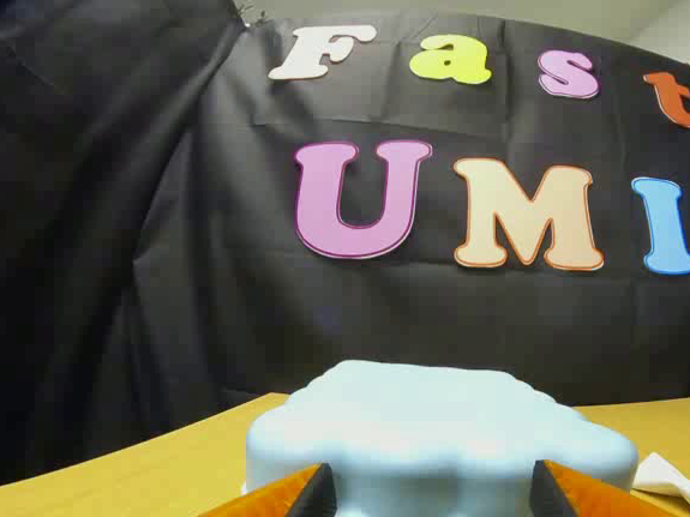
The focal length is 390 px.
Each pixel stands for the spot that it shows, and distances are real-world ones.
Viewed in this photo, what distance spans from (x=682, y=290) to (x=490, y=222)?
0.517m

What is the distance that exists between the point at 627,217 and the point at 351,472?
0.901 m

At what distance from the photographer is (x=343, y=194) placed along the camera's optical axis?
0.855 meters

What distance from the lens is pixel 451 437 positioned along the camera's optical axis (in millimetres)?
135

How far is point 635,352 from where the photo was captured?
2.140 ft

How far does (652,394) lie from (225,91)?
1.439 meters

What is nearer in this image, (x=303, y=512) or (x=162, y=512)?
(x=303, y=512)

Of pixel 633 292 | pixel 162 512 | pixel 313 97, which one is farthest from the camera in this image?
pixel 313 97

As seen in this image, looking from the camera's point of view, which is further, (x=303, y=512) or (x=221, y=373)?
(x=221, y=373)

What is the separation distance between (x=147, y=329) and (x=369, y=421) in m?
0.874

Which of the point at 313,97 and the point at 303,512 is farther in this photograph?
the point at 313,97

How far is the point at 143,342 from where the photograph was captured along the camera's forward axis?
2.792ft

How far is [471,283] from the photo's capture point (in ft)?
2.508

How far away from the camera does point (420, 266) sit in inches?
31.17

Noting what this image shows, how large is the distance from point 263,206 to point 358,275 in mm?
296

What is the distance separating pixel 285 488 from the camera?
110 mm

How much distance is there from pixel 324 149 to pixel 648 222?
80.2cm

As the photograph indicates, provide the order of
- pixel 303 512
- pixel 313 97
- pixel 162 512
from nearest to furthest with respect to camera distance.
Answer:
pixel 303 512 < pixel 162 512 < pixel 313 97

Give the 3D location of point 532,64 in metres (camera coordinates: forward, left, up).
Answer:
(0.852, -0.467, 0.638)

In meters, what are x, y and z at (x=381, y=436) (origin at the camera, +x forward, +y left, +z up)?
(0.139, -0.012, -0.081)

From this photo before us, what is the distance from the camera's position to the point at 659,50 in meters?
0.855

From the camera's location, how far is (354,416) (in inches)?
6.19

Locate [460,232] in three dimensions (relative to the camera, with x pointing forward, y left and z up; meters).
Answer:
(0.789, -0.242, 0.067)
